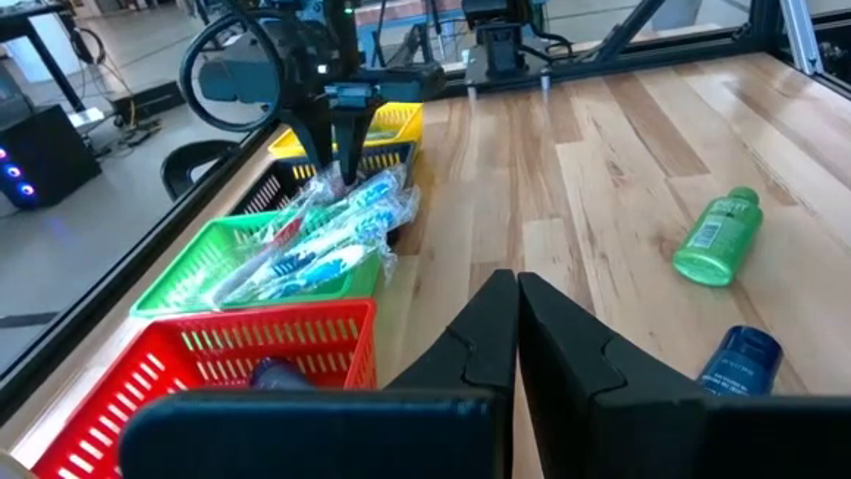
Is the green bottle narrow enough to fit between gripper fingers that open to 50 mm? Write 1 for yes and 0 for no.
1

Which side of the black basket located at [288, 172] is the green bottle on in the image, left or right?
Right

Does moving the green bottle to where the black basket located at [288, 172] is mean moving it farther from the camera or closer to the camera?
Farther

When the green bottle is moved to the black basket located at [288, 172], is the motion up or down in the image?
Up

